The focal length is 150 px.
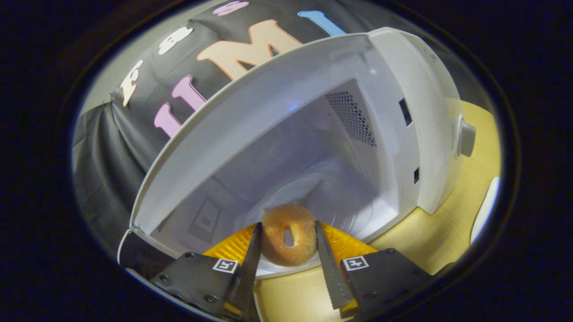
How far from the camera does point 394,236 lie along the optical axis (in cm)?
14.0

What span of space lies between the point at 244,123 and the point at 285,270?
22.8 centimetres

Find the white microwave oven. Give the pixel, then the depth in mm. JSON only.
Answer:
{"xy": [403, 134], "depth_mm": 85}

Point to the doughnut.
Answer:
[289, 241]

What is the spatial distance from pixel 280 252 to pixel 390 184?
132 mm

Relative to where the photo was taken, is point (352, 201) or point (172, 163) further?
point (352, 201)

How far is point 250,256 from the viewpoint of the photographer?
0.081 meters

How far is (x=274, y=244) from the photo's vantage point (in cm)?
11.4

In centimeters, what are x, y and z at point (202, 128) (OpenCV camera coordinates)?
(-4.4, -2.1, 6.2)

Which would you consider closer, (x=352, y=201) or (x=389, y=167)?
(x=389, y=167)

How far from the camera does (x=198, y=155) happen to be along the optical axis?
0.225ft

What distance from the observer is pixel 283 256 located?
0.106 metres

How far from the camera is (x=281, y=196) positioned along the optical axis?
0.293 metres

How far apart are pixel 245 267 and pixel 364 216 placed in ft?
0.527

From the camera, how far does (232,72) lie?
0.395 meters

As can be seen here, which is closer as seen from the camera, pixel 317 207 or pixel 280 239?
pixel 280 239

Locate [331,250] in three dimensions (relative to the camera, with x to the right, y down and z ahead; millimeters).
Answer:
(32, 71, 83)

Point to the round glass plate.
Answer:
(353, 223)

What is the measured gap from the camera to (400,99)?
0.070 metres

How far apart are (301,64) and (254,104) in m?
0.034
